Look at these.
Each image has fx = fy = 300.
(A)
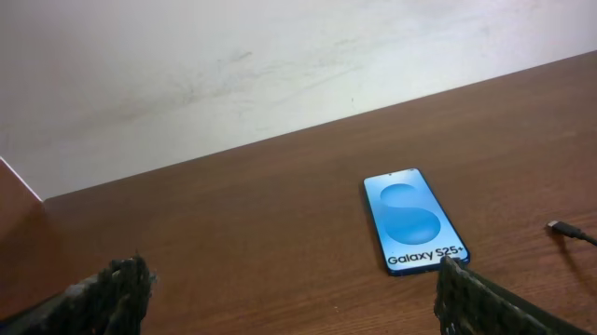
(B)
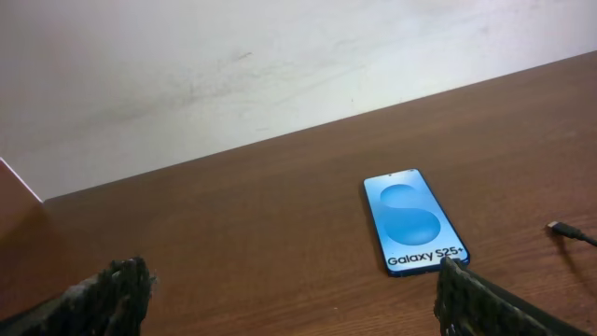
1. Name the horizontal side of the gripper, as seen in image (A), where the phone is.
right
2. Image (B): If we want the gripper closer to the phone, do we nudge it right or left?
right
